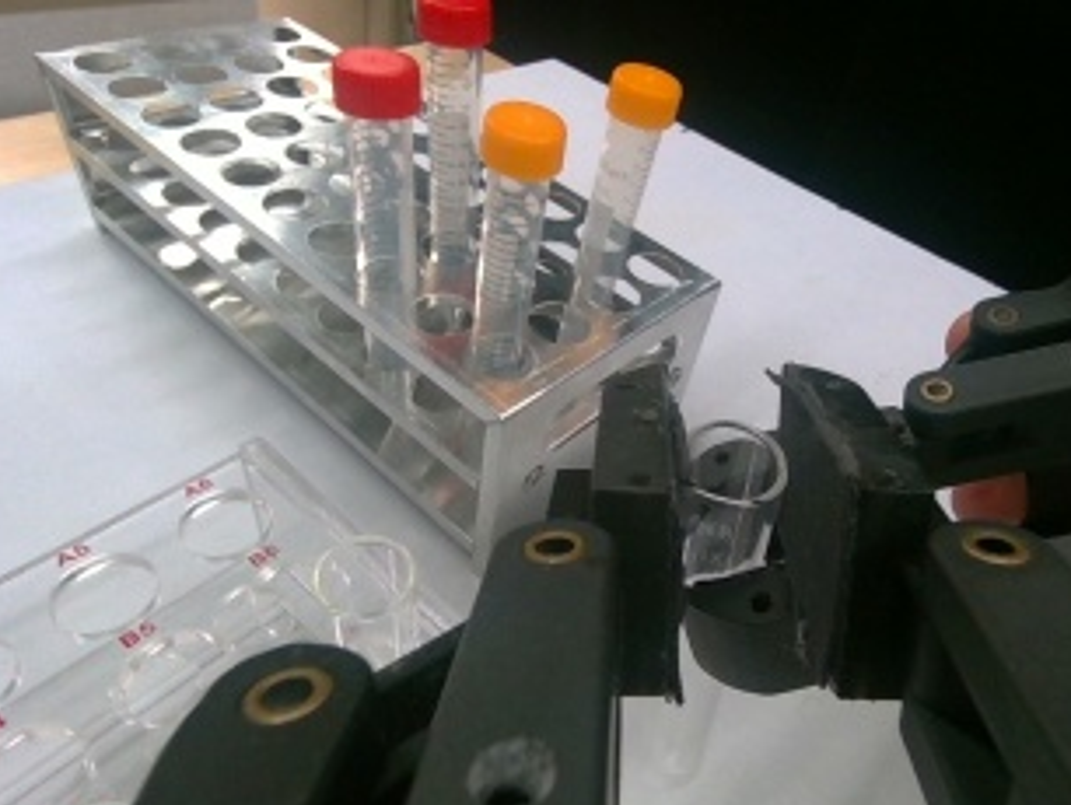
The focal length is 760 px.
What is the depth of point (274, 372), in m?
0.271
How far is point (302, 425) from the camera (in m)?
0.270
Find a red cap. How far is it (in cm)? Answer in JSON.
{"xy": [376, 75], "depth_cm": 17.7}
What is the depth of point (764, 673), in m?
0.110
